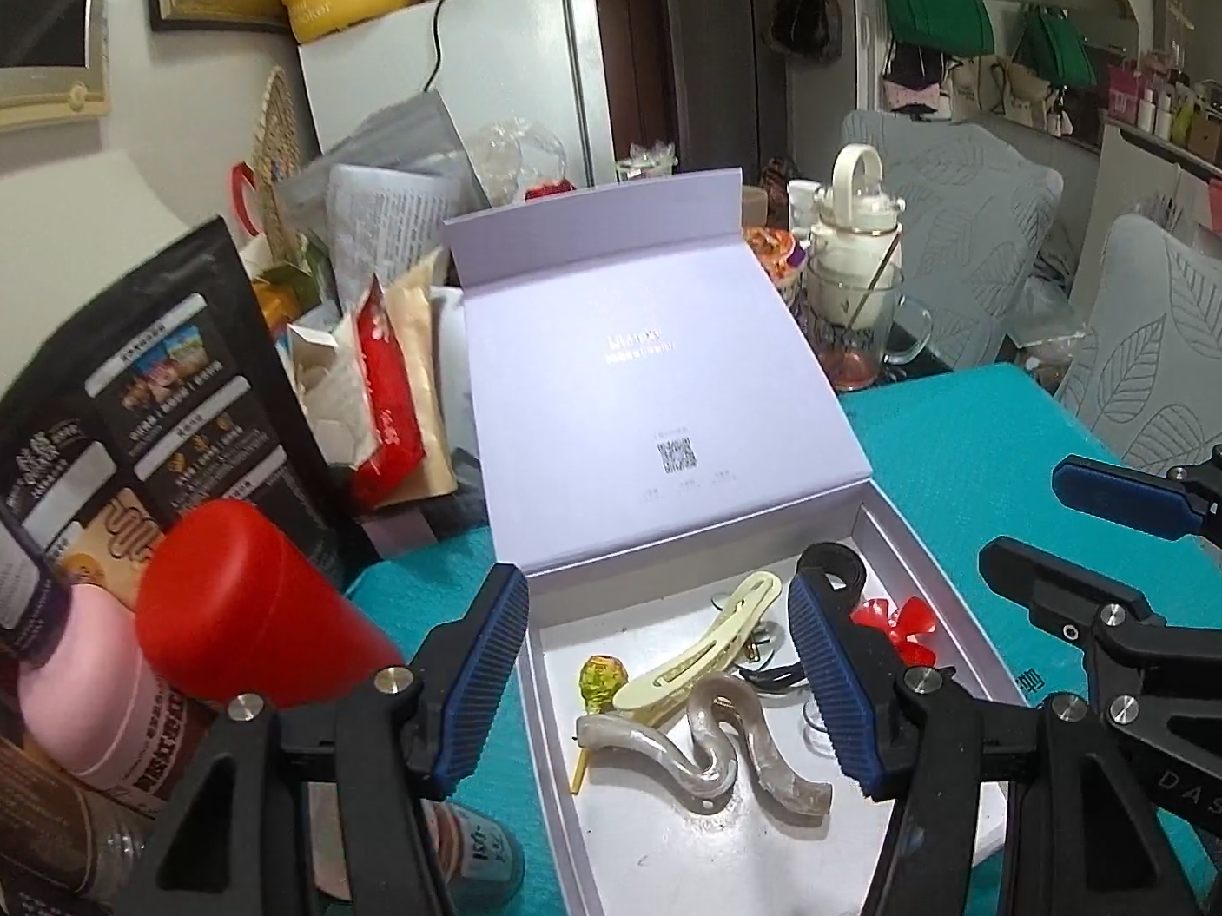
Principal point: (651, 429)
(1) Where is the box lid located with respect to the camera? Answer as x, y, z in millimetres, with axes x right, y down, z forward.
Solution: [1, -24, 321]
